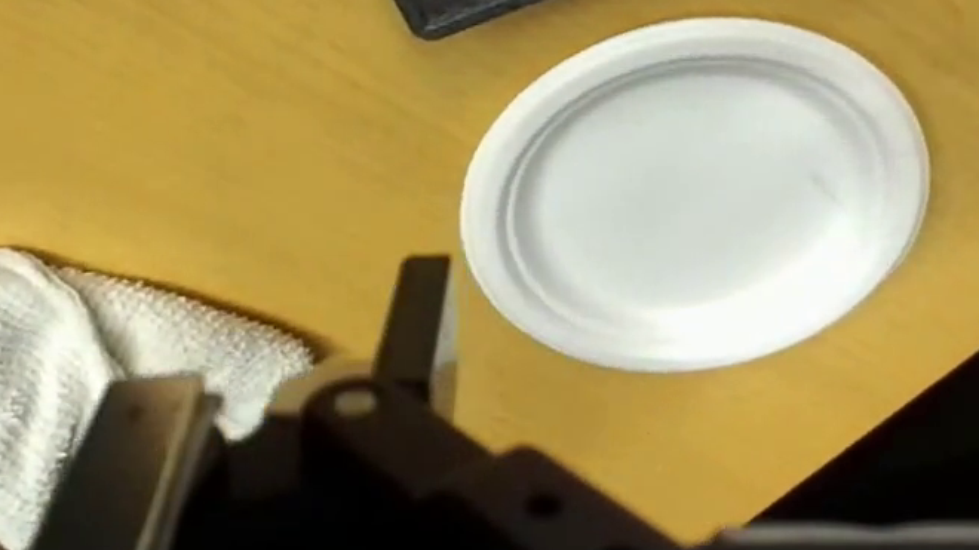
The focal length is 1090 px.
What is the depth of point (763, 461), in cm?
52.6
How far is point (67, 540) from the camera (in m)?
0.091
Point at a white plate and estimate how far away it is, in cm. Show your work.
Position in the image: (696, 190)
Edge pixels: (463, 194), (926, 194)
Apparent span = 926 − 463 = 463 px
True span ≈ 17.3 cm
Depth = focal length × true span / apparent span = 1090 × 17.3 / 463 = 40.7 cm
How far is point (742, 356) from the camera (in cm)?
45.9
